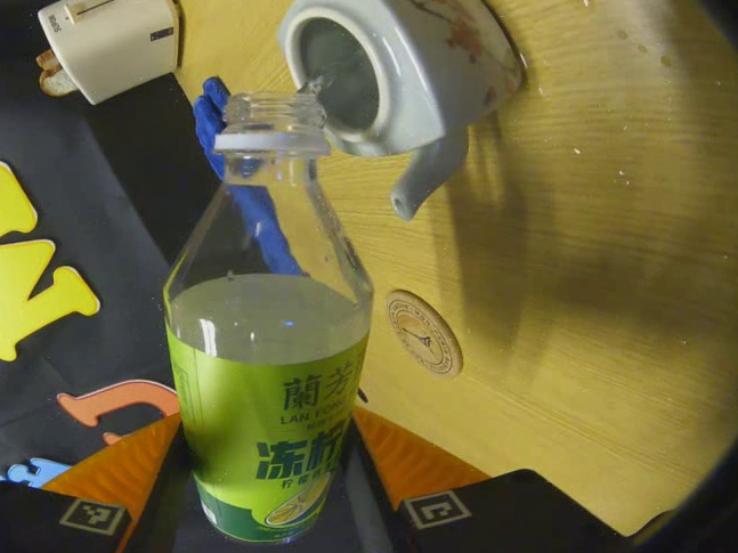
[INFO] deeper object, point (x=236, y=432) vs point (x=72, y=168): Point (x=72, y=168).
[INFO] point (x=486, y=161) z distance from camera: 16.7 centimetres.
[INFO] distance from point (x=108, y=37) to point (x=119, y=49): 2.6 centimetres.
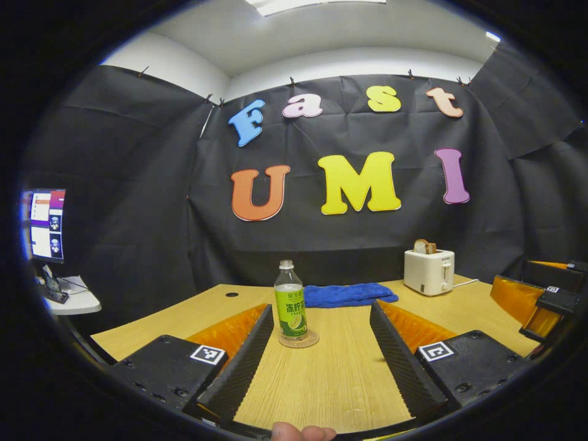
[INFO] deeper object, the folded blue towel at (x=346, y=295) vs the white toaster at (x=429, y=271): The folded blue towel.
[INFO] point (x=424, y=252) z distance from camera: 54.4 centimetres.
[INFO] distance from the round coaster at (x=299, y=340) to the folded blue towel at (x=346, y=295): 27.5 centimetres.
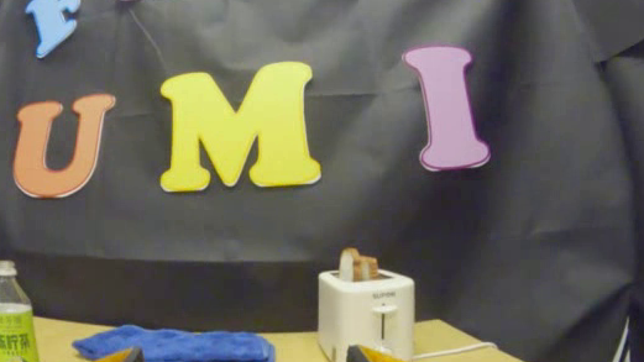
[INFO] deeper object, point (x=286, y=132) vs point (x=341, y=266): Point (x=286, y=132).
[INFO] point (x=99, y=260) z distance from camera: 79.8 centimetres.
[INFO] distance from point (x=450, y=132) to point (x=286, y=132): 35.7 centimetres.
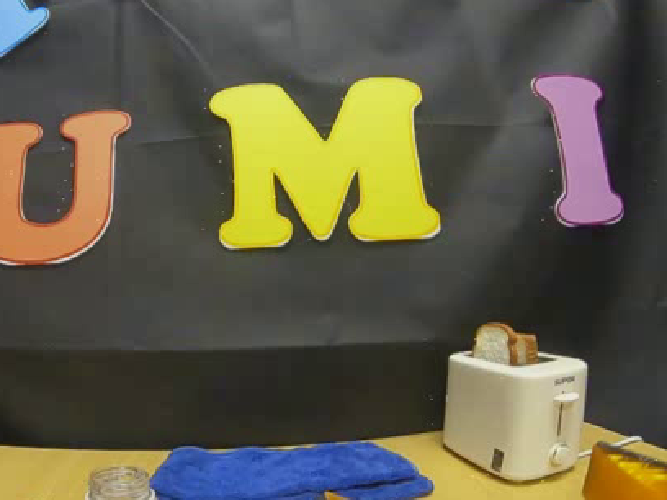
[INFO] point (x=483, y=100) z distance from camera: 86.0 centimetres.
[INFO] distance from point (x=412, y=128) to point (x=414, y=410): 50.0 centimetres.
